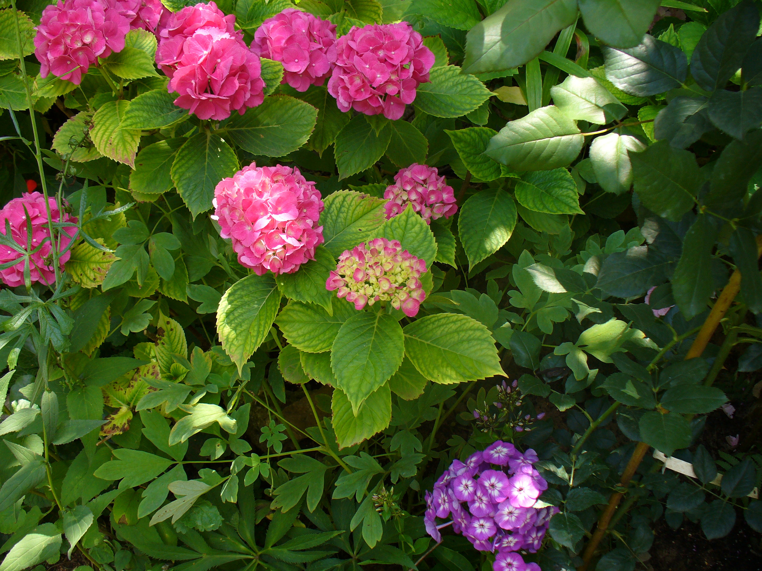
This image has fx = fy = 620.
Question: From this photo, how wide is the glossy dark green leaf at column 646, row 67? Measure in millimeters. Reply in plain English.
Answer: I'd say 66 mm.

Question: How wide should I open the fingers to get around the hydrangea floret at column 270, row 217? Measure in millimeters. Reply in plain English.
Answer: Probably around 135 mm.

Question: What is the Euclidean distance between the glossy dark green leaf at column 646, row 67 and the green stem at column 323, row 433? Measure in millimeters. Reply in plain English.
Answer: Roughly 670 mm.

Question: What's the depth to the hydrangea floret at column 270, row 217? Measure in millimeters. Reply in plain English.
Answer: It's 782 mm away.

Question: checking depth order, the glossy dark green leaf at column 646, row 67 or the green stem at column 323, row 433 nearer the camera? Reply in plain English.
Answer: The glossy dark green leaf is closest.

